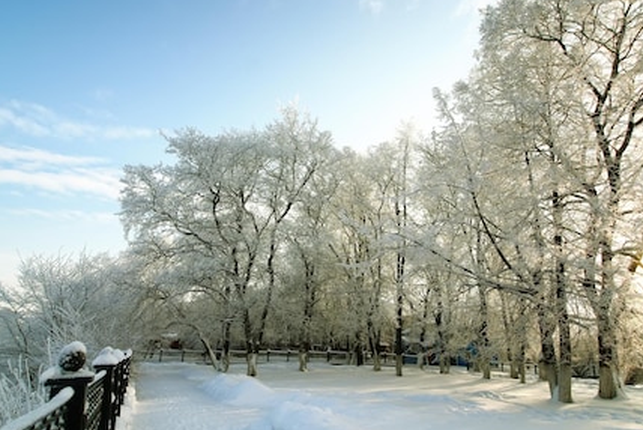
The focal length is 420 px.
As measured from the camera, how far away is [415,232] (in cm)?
1279

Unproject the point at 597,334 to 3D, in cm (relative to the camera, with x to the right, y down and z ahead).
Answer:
(721, 314, 1116)

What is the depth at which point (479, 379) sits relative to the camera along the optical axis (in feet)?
66.3

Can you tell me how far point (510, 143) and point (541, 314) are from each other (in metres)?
4.71

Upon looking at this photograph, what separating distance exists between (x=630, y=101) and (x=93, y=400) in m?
14.2

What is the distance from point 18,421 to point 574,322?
1190 cm

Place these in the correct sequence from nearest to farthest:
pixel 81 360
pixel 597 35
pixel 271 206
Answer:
pixel 81 360, pixel 597 35, pixel 271 206

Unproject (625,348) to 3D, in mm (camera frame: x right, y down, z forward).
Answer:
(8105, 3561, 11382)

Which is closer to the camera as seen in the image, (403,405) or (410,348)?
(403,405)

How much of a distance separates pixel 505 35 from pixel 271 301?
1527cm

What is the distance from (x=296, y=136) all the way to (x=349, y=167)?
13.6 feet

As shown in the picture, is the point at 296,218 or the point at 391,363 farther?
the point at 391,363

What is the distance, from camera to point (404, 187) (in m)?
23.6

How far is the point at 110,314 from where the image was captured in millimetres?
16690

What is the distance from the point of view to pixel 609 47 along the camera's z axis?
40.5 ft

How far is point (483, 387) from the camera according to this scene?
654 inches

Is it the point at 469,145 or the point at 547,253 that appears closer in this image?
the point at 547,253

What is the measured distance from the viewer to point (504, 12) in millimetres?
12526

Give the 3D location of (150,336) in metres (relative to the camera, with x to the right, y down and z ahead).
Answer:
(-8.52, 6.03, 20.69)

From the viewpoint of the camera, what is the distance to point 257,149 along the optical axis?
863 inches

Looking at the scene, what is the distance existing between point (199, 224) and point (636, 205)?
16.8m

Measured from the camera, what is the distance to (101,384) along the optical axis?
204 inches

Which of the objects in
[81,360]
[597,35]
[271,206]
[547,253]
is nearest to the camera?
[81,360]
